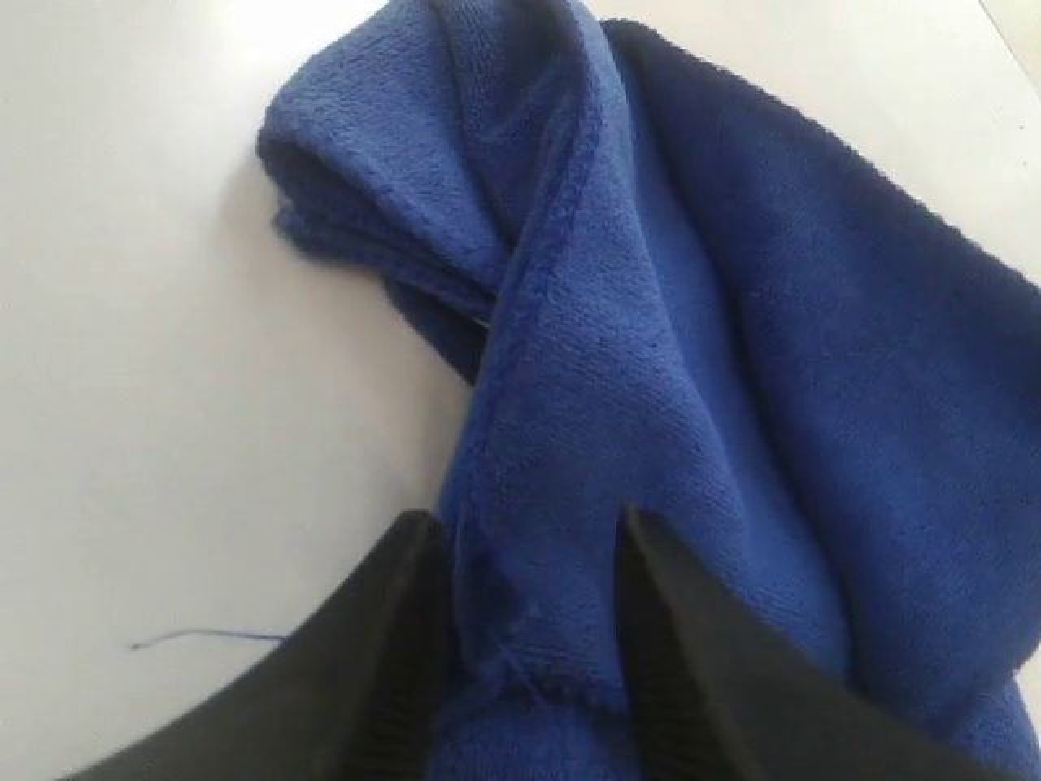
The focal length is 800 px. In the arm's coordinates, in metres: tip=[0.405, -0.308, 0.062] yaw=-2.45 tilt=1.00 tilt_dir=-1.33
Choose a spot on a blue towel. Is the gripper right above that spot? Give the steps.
Blue towel: at (706, 324)
Spot straight below the gripper: (455, 594)
Error right in the image ≈ 0.060 m
Error up in the image ≈ 0.068 m
Image right, in the arm's axes = (cos(yaw), sin(yaw)) = (cos(-2.45), sin(-2.45)) = (-0.770, -0.638)
Image up, in the arm's axes = (-sin(yaw), cos(yaw)) = (0.638, -0.770)
Move = error right × image right + error up × image up = 0.060 × (-0.770, -0.638) + 0.068 × (0.638, -0.770) = (-0.003, -0.091) m
Target = tip + move = (0.405, -0.308) + (-0.003, -0.091) = (0.402, -0.399) m
Length of the move = √((-0.003)² + (-0.091)²) = 0.091 m
Lined up (within 0.02 m)? 0.091 ≥ 0.02, so no
